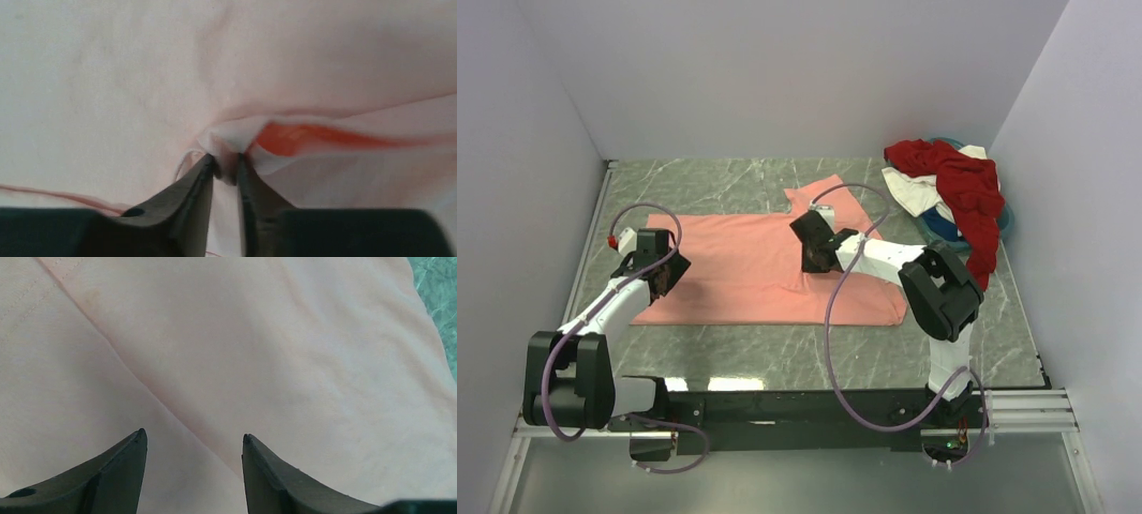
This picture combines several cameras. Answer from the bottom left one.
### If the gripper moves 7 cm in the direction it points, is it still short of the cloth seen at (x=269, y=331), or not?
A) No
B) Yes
B

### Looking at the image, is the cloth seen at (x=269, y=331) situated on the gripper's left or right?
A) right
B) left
A

